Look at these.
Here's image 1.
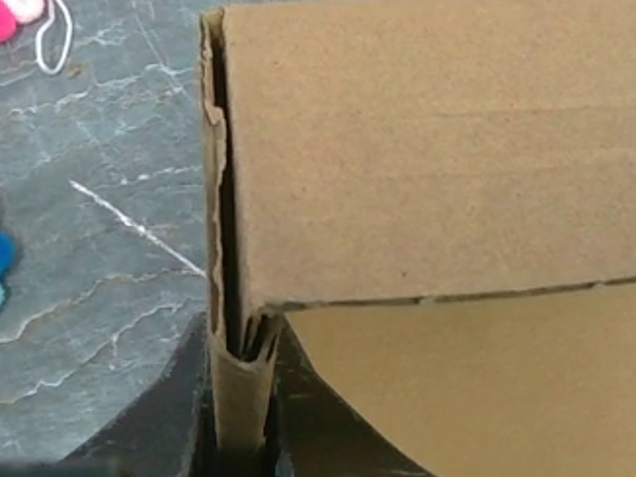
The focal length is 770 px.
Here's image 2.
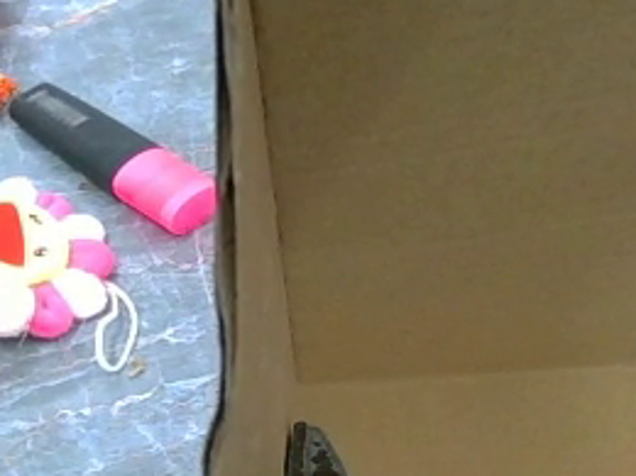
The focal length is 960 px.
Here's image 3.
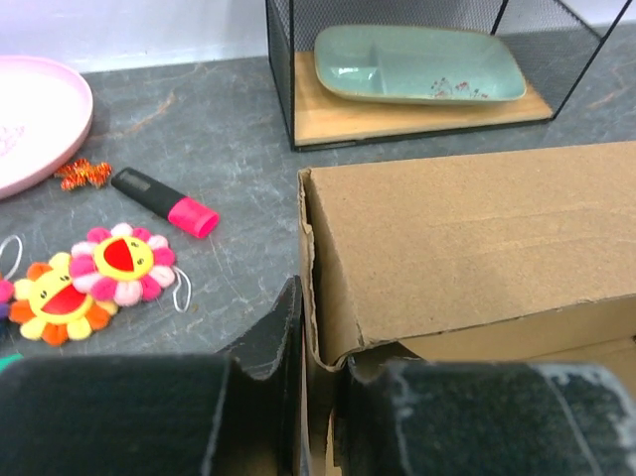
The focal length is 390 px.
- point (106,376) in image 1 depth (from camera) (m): 0.252
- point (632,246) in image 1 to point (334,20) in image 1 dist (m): 0.049
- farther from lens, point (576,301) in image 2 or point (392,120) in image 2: point (576,301) in image 2
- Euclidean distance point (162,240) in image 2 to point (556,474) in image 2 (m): 0.166
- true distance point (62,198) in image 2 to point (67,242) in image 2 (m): 0.027
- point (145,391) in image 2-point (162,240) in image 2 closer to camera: point (145,391) in image 2
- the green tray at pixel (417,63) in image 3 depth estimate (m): 0.437
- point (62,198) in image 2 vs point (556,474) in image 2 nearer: point (556,474) in image 2
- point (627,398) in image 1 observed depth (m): 0.193
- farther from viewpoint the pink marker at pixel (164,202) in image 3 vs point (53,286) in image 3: pink marker at pixel (164,202) in image 3
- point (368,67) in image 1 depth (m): 0.102
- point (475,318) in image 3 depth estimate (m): 0.075
